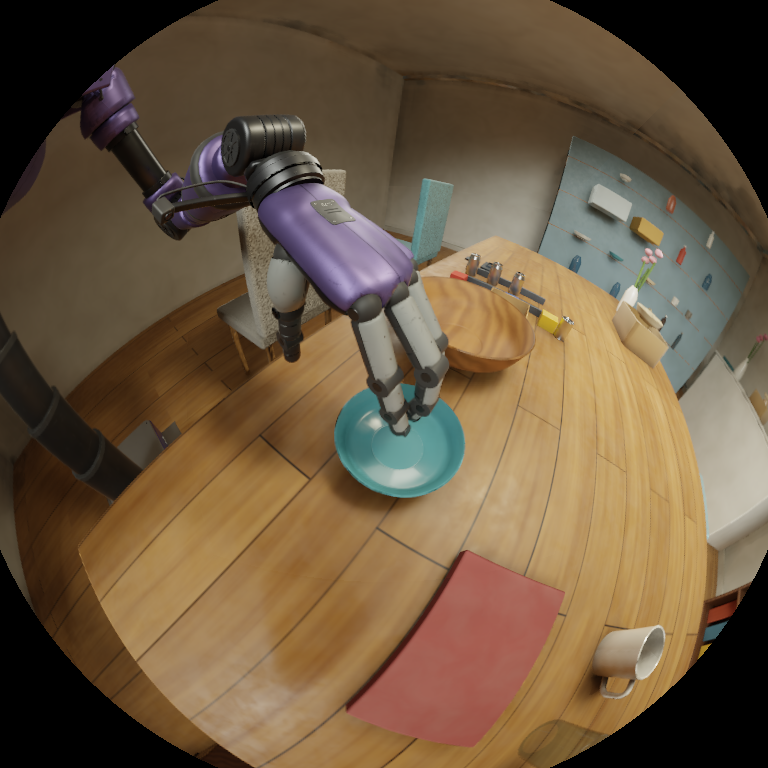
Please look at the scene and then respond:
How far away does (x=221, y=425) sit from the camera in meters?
0.35

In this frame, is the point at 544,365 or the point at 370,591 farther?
the point at 544,365

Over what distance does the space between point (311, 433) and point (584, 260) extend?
3262 millimetres

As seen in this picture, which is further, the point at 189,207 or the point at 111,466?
the point at 111,466

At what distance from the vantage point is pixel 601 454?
38.0 cm

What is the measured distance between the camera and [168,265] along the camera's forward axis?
1536mm

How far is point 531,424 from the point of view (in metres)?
0.42

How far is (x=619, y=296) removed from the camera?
1.92 metres

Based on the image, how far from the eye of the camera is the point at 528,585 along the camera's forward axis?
20.9 centimetres

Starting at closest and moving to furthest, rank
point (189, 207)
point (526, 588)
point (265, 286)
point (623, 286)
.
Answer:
point (189, 207) < point (526, 588) < point (265, 286) < point (623, 286)

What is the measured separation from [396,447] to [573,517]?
33.0 cm

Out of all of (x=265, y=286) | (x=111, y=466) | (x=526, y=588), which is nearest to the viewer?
(x=526, y=588)

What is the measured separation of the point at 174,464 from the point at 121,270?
2.33 meters

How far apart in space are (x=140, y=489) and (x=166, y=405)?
4.297 ft

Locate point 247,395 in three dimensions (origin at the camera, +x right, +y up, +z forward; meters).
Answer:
(-0.238, -0.020, 0.396)

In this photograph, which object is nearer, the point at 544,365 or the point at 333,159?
the point at 544,365

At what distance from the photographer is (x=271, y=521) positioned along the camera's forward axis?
0.27 metres

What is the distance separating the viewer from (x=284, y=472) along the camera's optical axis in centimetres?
31.7

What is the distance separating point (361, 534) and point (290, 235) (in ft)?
1.10

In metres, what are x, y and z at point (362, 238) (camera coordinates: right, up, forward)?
(-0.019, 0.132, 0.202)

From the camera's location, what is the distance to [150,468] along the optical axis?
0.27 meters

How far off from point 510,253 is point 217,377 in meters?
2.03

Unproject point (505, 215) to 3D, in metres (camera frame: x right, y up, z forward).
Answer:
(1.805, 2.503, 2.856)
